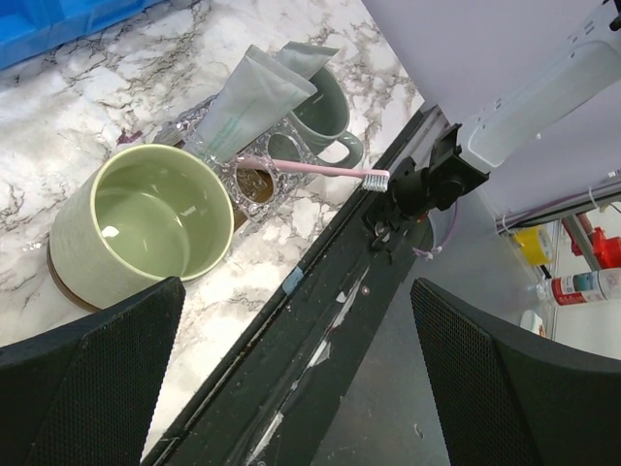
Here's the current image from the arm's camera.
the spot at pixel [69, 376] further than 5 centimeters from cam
yes

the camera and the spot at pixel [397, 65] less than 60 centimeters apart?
no

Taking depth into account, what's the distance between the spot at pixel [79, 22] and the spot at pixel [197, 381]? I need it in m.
roughly 0.314 meters

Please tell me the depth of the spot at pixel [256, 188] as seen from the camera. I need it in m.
Estimated at 0.298 meters.

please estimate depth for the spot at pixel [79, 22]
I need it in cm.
Looks like 30.6 centimeters.

